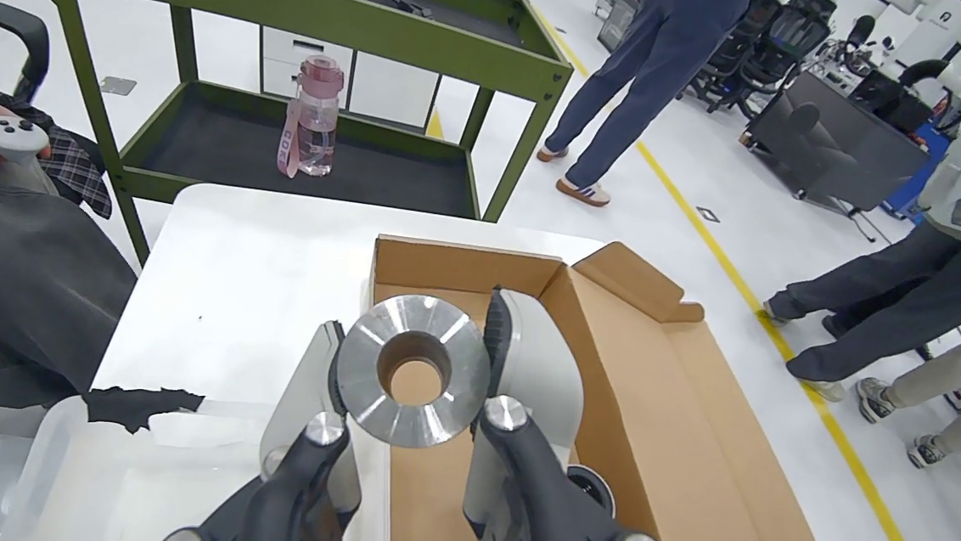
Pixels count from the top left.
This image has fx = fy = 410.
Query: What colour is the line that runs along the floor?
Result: The line on the floor is yellow.
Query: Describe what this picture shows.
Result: A robot gripper holds a round metal ring above an open cardboard box on a white table, with a green cart holding a pink bottle and several people standing in the background.
Query: how long the pink bottle at <312, 116> is (meters)? Roughly is fine. Answer in JSON.
Result: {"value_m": 0.22}
Query: The pink bottle at <312, 116> — how wide is it in reality (meters)? Roughly is fine. Answer in JSON.
Result: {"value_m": 0.10}
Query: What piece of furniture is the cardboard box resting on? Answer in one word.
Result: Table
